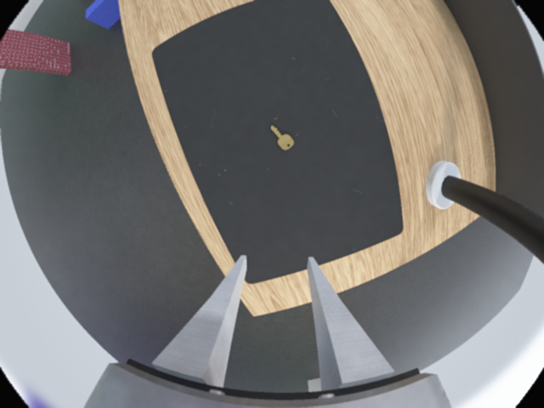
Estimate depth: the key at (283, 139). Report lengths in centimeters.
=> 26.8 centimeters
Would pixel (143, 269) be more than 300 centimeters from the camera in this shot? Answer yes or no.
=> no
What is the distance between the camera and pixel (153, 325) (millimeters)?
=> 1516 millimeters
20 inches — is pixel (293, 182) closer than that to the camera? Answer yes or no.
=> yes
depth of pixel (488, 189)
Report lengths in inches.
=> 6.2 inches
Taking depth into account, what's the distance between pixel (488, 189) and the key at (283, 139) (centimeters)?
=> 32.0 centimeters
